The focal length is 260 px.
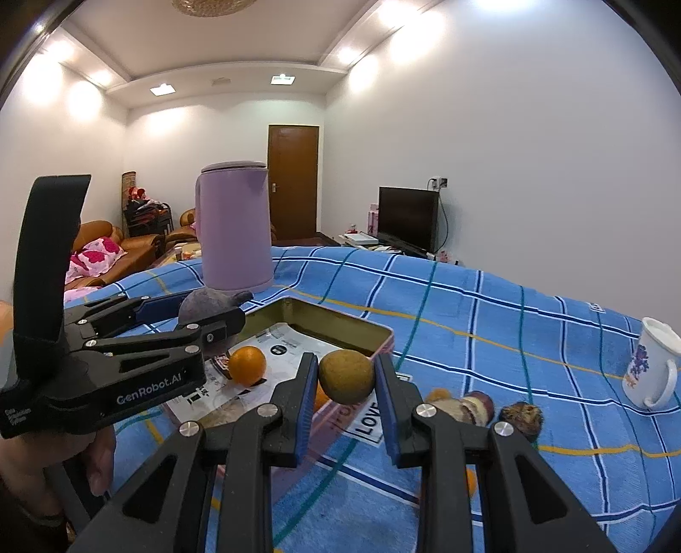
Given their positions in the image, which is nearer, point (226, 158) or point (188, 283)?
point (188, 283)

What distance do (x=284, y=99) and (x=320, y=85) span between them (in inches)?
27.02

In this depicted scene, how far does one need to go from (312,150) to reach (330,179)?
30.88 inches

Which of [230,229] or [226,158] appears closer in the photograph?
[230,229]

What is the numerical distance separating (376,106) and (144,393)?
308.6 centimetres

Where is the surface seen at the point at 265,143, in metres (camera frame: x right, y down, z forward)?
(-1.300, -2.480, 3.705)

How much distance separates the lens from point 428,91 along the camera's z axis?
1.577 m

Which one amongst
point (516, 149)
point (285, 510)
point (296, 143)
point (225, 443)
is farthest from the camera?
point (296, 143)

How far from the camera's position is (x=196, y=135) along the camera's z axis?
3.197m

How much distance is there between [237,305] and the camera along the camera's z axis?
18.3 cm

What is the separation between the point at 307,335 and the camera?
32.2 cm

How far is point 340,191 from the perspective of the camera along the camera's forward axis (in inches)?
138.36

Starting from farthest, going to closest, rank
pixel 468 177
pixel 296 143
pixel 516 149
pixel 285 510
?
pixel 296 143 → pixel 468 177 → pixel 516 149 → pixel 285 510

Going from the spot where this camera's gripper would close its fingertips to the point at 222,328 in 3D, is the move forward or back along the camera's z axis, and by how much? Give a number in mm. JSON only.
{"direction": "forward", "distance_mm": 20}

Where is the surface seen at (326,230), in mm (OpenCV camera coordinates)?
(-293, -1031, 4248)

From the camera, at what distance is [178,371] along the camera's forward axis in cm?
9.6

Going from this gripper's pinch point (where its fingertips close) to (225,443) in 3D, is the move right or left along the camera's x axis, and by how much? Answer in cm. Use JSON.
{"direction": "left", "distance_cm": 3.7}

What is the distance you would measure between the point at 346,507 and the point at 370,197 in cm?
287.9

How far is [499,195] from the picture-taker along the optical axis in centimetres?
127.4

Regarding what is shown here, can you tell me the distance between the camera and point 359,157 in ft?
9.363

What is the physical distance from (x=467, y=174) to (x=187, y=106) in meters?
4.397

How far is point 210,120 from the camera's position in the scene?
3205 millimetres

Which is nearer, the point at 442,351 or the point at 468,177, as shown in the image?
the point at 442,351

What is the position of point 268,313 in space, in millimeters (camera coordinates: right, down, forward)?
(-90, 25, 305)

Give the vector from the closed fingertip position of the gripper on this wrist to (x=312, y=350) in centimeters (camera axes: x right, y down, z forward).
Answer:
(-3.8, 2.9, 16.6)

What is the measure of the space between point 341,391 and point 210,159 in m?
4.569

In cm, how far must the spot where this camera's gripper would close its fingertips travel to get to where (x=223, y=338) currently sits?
8.1
